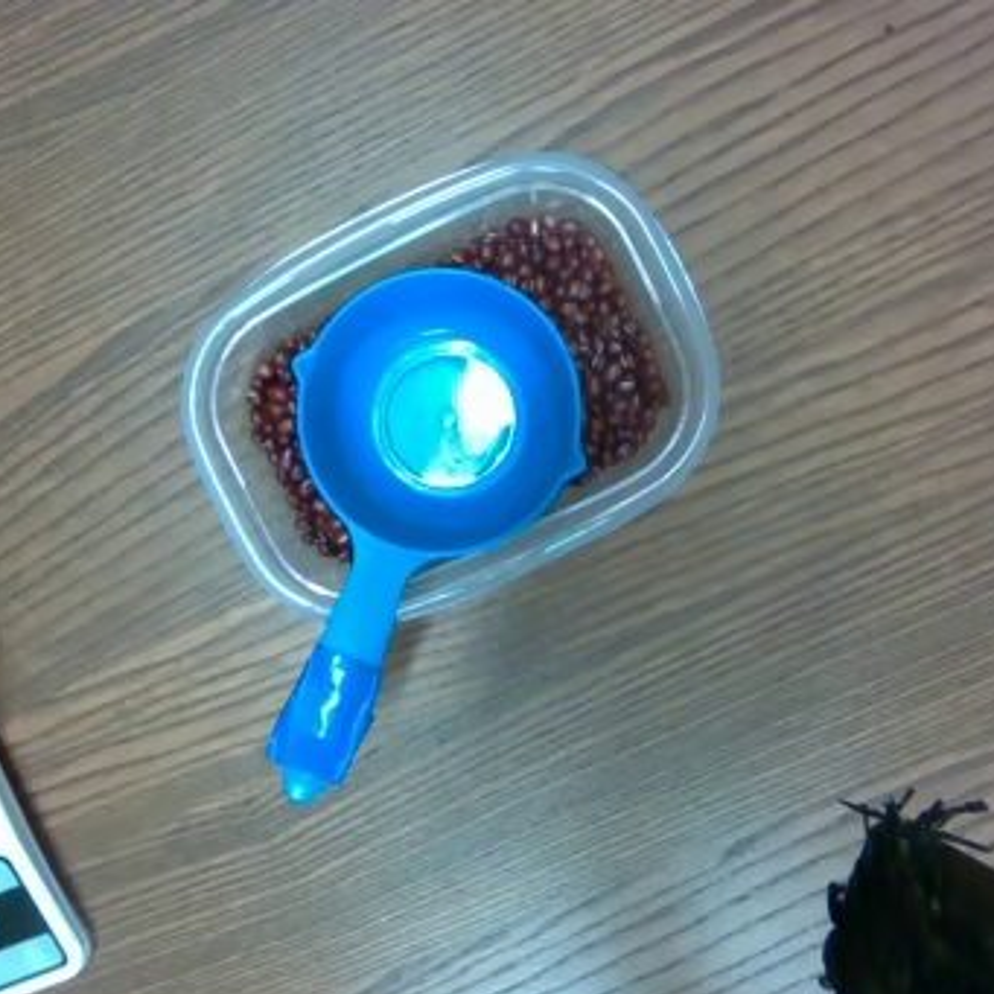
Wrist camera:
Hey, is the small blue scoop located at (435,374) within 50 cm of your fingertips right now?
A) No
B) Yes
B) Yes
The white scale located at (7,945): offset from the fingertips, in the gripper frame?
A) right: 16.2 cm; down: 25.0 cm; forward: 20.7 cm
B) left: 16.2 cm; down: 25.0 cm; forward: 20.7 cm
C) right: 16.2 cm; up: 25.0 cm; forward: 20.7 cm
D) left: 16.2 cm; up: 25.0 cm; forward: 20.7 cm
B) left: 16.2 cm; down: 25.0 cm; forward: 20.7 cm
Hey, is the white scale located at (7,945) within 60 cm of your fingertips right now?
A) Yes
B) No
A) Yes
